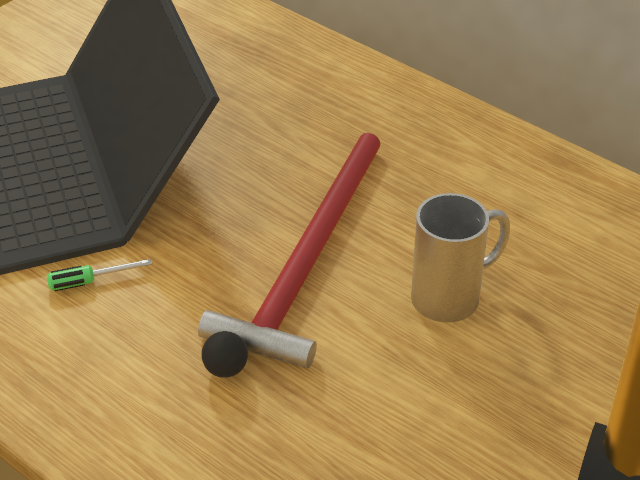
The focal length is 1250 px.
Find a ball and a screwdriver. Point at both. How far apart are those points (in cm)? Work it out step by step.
Ball: at (224, 354), depth ≈ 112.8 cm
Screwdriver: at (85, 274), depth ≈ 123.3 cm
Offset in the image plane ≈ 16.1 cm
Depth offset = 123.3 - 112.8 = 10.5 cm
Straight-line distance = √(offset in the image plane² + depth offset²) = √(16.1² + 10.5²) = 19.2 cm
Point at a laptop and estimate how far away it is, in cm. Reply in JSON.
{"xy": [99, 136], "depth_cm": 137.4}
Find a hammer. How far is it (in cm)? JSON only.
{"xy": [297, 271], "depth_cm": 122.5}
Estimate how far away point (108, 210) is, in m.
1.309
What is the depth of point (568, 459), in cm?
108.9
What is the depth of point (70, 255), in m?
1.268
